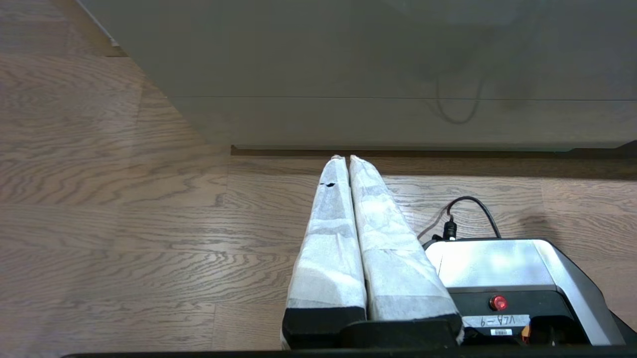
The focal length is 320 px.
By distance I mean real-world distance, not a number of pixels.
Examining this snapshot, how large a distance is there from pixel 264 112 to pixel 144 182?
48.9 centimetres

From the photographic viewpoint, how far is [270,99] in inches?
26.16

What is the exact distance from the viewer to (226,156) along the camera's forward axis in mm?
970

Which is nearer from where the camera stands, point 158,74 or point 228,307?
point 158,74

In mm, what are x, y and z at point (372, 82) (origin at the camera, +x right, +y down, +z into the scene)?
(100, -188, 604)

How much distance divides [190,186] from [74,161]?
0.367m

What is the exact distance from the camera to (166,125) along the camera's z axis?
99.9 cm

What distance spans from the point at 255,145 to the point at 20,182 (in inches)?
28.20

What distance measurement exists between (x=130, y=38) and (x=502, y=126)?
0.780 metres

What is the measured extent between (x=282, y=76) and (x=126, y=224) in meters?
0.653

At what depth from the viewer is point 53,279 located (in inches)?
34.73

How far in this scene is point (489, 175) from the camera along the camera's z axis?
95.1cm

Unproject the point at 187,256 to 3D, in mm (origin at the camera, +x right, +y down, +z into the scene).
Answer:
(-357, 198, 892)

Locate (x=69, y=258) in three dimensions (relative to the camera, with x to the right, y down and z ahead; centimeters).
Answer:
(-68.7, 20.5, 89.6)

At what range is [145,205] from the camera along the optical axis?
0.931 metres

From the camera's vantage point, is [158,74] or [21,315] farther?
[21,315]

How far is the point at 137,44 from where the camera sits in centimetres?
50.6

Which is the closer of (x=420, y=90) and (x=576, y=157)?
(x=420, y=90)

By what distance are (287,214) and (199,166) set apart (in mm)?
301

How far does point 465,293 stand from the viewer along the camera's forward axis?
633 mm

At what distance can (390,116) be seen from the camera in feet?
2.365
